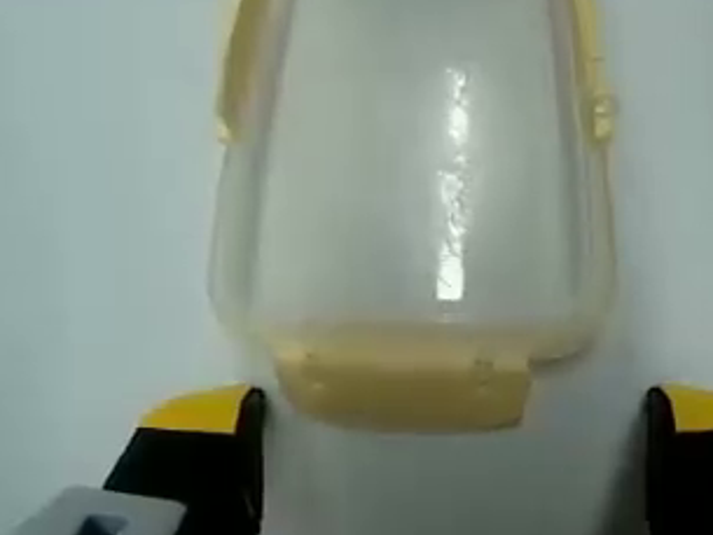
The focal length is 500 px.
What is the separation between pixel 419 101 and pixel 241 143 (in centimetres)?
6.0

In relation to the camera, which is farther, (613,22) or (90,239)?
(90,239)

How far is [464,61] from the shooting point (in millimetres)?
144

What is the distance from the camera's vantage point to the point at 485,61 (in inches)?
5.60

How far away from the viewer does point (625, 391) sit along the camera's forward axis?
0.120m

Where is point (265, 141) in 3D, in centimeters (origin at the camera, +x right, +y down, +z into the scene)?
(-3.0, -3.9, 15.5)

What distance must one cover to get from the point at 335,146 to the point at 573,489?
122mm

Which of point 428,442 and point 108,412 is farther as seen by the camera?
point 108,412

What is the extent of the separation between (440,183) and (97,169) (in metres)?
0.130

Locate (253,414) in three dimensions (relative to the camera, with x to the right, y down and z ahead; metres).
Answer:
(-0.025, 0.035, 0.111)

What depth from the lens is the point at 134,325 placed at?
15.6 centimetres

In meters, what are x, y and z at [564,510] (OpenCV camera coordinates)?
(0.052, 0.071, 0.119)

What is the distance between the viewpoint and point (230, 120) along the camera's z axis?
0.156m

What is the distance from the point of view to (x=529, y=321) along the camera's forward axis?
0.421 feet

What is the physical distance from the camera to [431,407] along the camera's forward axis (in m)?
0.124

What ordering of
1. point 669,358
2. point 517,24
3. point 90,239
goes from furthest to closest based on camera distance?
point 90,239, point 517,24, point 669,358

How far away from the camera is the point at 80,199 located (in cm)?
17.1

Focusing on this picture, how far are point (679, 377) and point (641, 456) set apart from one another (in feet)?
0.083

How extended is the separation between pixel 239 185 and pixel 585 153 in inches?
4.23

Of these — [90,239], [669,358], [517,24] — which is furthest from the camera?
[90,239]

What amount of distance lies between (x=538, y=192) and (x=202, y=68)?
0.126 meters

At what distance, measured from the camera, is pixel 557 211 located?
0.131 m
